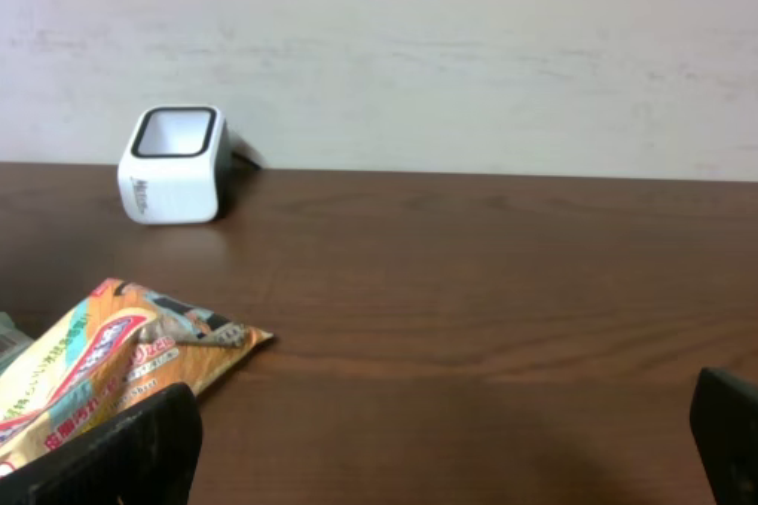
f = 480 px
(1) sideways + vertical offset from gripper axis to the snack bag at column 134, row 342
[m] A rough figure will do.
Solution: left 0.18 and down 0.10
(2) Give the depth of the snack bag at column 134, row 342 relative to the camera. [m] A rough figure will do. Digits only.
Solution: 0.28
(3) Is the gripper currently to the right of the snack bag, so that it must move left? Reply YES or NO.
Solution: YES
